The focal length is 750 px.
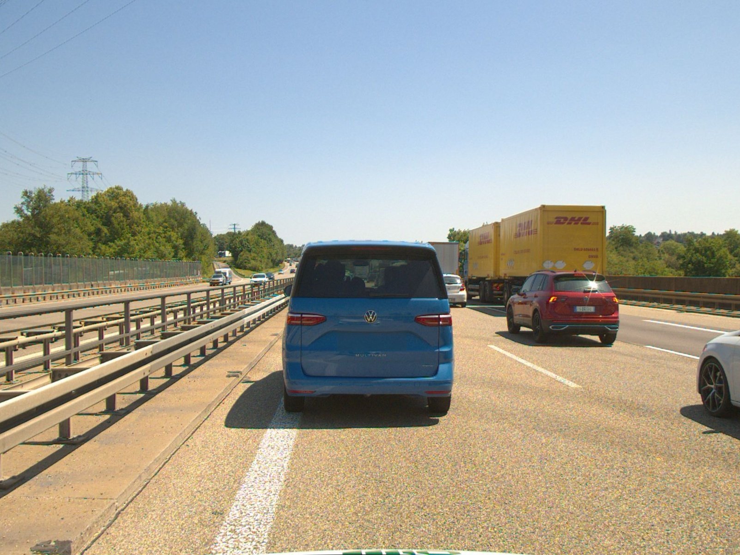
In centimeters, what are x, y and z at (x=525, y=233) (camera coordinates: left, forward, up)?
(-643, 3093, 173)

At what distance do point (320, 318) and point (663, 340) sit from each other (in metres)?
12.7

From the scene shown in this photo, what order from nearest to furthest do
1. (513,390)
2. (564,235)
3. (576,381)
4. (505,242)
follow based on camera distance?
1. (513,390)
2. (576,381)
3. (564,235)
4. (505,242)

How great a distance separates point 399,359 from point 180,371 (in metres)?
4.64

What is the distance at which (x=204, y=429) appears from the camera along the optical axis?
24.3 feet

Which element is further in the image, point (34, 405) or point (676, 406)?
point (676, 406)

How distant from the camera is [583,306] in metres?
16.7

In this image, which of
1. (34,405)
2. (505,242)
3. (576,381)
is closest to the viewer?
(34,405)

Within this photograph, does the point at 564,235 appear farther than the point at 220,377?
Yes

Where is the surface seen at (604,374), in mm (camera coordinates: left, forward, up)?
(-3663, 11708, -1449)

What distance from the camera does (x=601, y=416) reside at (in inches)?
326

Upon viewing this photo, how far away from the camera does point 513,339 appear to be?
59.3ft

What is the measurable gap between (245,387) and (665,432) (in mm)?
5353

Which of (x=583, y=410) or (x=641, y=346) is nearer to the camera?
(x=583, y=410)

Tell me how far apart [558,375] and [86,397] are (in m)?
7.84

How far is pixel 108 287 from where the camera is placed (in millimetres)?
77729

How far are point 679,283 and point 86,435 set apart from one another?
35.3 metres

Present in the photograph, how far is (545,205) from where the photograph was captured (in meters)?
28.6

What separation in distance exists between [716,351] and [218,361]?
7447 mm

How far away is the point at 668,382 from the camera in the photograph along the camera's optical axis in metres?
10.9

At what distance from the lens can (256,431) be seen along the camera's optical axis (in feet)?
24.0

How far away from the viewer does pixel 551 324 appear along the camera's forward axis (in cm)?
1681

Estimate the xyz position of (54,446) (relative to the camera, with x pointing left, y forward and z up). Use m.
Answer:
(2.68, 6.32, -1.36)
